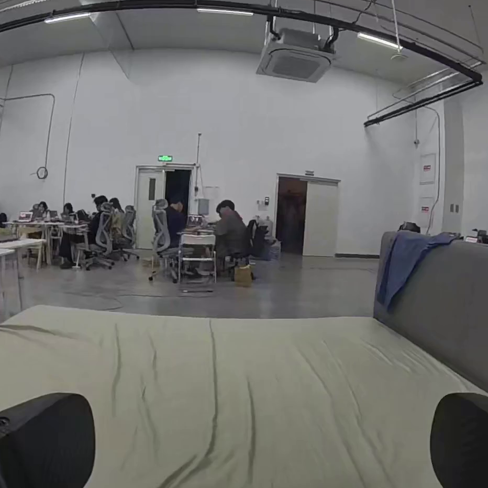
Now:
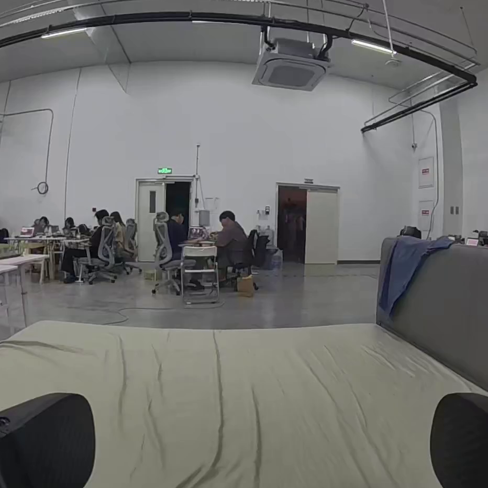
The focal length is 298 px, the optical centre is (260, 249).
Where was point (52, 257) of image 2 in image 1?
[50, 242]
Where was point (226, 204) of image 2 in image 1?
[226, 193]
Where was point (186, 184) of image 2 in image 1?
[186, 172]
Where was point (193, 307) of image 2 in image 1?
[190, 295]
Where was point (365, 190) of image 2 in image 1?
[365, 185]
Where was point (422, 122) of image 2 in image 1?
[425, 119]
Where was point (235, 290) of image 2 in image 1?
[232, 280]
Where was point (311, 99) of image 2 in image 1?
[315, 91]
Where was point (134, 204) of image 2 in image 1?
[134, 191]
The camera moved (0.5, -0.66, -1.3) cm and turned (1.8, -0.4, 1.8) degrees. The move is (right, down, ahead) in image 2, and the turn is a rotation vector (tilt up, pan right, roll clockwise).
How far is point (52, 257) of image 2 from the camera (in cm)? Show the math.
Same point in image 1: (50, 242)
Lens distortion: too large to triangulate
Depth by eye: about 454.2 cm
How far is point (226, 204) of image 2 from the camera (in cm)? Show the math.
Same point in image 1: (226, 193)
Lens distortion: small
With the camera's turn undone = (226, 193) rotated by (-1.8, 0.4, -1.8) degrees = (227, 204)
Disparity in x = 227 - 226 = 1 px, too small to triangulate
Depth by eye: about 733.9 cm
